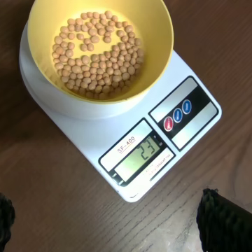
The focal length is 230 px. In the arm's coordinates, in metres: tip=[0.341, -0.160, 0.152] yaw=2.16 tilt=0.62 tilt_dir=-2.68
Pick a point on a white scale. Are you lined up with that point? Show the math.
White scale: pixel (161, 141)
Where the gripper would land, going straight down: (92, 179)
Error right in the picture ≈ 0.073 m
Error up in the picture ≈ 0.043 m
Picture right, in the arm's axes = (cos(yaw), sin(yaw)) = (cos(2.16), sin(2.16)) = (-0.556, 0.831)
Picture up, in the arm's axes = (-sin(yaw), cos(yaw)) = (-0.831, -0.556)
Move = error right * picture right + error up * picture up = 0.073 * (-0.556, 0.831) + 0.043 * (-0.831, -0.556) = (-0.076, 0.037) m
New position = tip + move = (0.341, -0.160) + (-0.076, 0.037) = (0.265, -0.123) m
Distance to move = sqrt((-0.076)^2 + 0.037^2) = 0.085 m
Lined up (within 0.02 m)? 0.085 >= 0.02, so no
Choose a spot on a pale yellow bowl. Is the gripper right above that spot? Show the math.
Pale yellow bowl: pixel (98, 49)
Where the gripper would land, going straight down: (92, 179)
Error right in the picture ≈ 0.002 m
Error up in the picture ≈ 0.131 m
Picture right, in the arm's axes = (cos(yaw), sin(yaw)) = (cos(2.16), sin(2.16)) = (-0.556, 0.831)
Picture up, in the arm's axes = (-sin(yaw), cos(yaw)) = (-0.831, -0.556)
Move = error right * picture right + error up * picture up = 0.002 * (-0.556, 0.831) + 0.131 * (-0.831, -0.556) = (-0.110, -0.071) m
New position = tip + move = (0.341, -0.160) + (-0.110, -0.071) = (0.231, -0.231) m
Distance to move = sqrt((-0.110)^2 + (-0.071)^2) = 0.131 m
Lined up (within 0.02 m)? 0.131 >= 0.02, so no
